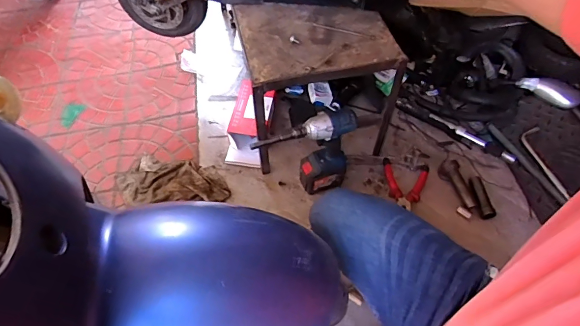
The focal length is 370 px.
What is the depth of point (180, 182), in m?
1.039
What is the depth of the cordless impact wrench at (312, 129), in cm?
94.6
